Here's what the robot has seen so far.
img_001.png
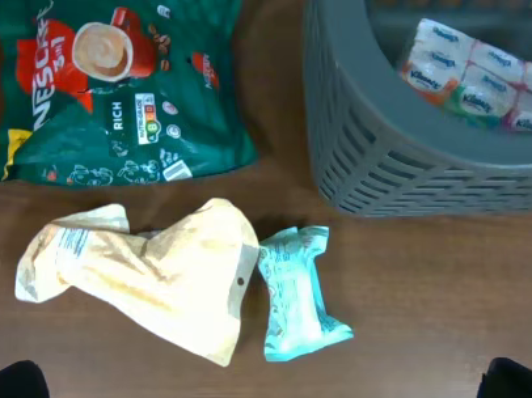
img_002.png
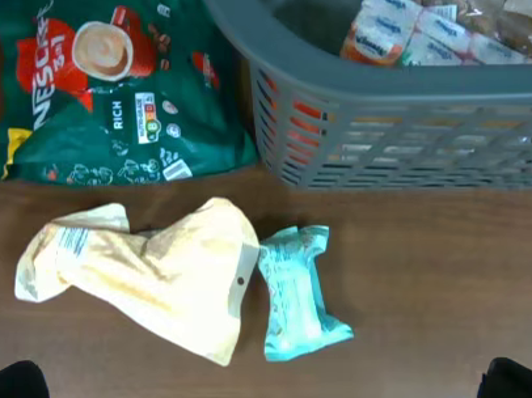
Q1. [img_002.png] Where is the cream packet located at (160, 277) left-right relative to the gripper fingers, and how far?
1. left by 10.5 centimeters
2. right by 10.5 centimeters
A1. 1

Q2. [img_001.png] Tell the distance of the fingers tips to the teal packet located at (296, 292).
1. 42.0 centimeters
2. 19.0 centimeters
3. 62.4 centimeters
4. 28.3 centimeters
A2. 4

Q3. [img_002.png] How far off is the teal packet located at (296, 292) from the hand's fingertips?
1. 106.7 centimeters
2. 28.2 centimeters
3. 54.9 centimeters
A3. 2

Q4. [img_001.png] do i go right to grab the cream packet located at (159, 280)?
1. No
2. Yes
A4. 1

